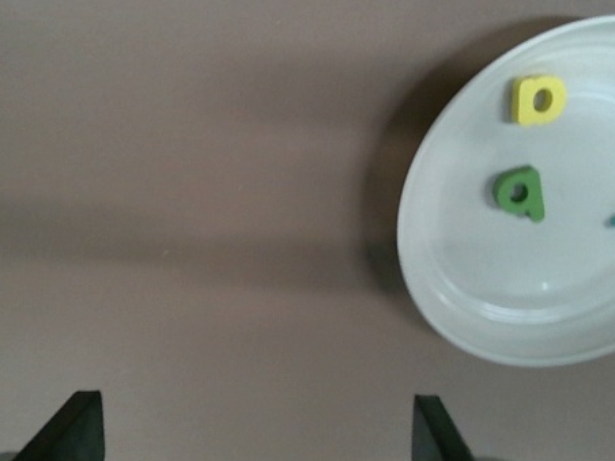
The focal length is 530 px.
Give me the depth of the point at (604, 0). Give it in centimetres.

Approximately 25.4 cm.

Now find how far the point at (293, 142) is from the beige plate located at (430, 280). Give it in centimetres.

roughly 11.1 cm

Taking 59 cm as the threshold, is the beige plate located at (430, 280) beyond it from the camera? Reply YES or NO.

NO

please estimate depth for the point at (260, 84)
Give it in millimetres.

Approximately 258 mm.

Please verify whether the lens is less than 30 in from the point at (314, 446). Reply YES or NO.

YES

